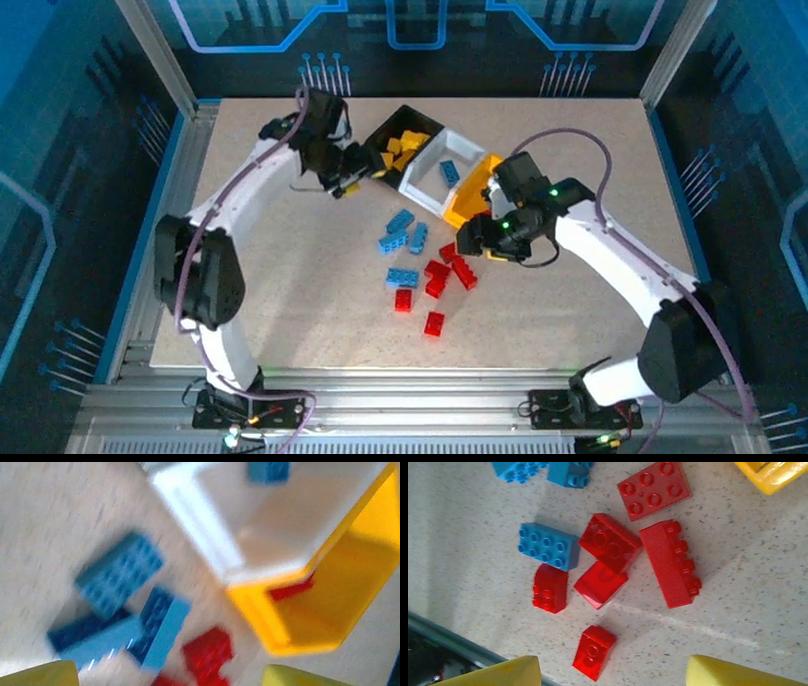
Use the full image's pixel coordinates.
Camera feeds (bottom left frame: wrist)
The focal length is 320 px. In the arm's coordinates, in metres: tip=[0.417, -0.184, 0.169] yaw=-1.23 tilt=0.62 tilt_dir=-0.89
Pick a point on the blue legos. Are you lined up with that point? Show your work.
Blue legos: pixel (119, 573)
Spot straight below the gripper: (41, 560)
Offset right in the picture ≈ 0.048 m
Offset up in the picture ≈ -0.012 m
Picture right, in the arm's axes = (cos(yaw), sin(yaw)) = (cos(-1.23), sin(-1.23)) = (0.334, -0.942)
Picture up, in the arm's axes = (-sin(yaw), cos(yaw)) = (0.942, 0.334)
Move = offset right × picture right + offset up × picture up = 0.048 × (0.334, -0.942) + (-0.012) × (0.942, 0.334) = (0.005, -0.049) m
New position = tip + move = (0.417, -0.184) + (0.005, -0.049) = (0.422, -0.233) m
Length of the move = √(0.005² + (-0.049)²) = 0.049 m
Lined up (within 0.02 m)? 0.049 ≥ 0.02, so no
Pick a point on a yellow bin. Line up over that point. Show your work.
Yellow bin: pixel (363, 587)
Spot straight below the gripper: (41, 560)
Offset right in the picture ≈ 0.297 m
Offset up in the picture ≈ -0.058 m
Picture right, in the arm's axes = (cos(yaw), sin(yaw)) = (cos(-1.23), sin(-1.23)) = (0.334, -0.942)
Picture up, in the arm's axes = (-sin(yaw), cos(yaw)) = (0.942, 0.334)
Move = offset right × picture right + offset up × picture up = 0.297 × (0.334, -0.942) + (-0.058) × (0.942, 0.334) = (0.045, -0.299) m
New position = tip + move = (0.417, -0.184) + (0.045, -0.299) = (0.462, -0.483) m
Length of the move = √(0.045² + (-0.299)²) = 0.302 m
Lined up before the move (within 0.02 m)? 0.302 ≥ 0.02, so no
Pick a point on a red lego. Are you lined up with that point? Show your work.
Red lego: pixel (288, 591)
Spot straight below the gripper: (41, 560)
Offset right in the picture ≈ 0.239 m
Offset up in the picture ≈ -0.065 m
Picture right, in the arm's axes = (cos(yaw), sin(yaw)) = (cos(-1.23), sin(-1.23)) = (0.334, -0.942)
Picture up, in the arm's axes = (-sin(yaw), cos(yaw)) = (0.942, 0.334)
Move = offset right × picture right + offset up × picture up = 0.239 × (0.334, -0.942) + (-0.065) × (0.942, 0.334) = (0.019, -0.247) m
New position = tip + move = (0.417, -0.184) + (0.019, -0.247) = (0.436, -0.431) m
Length of the move = √(0.019² + (-0.247)²) = 0.248 m
Lined up (within 0.02 m)? 0.248 ≥ 0.02, so no
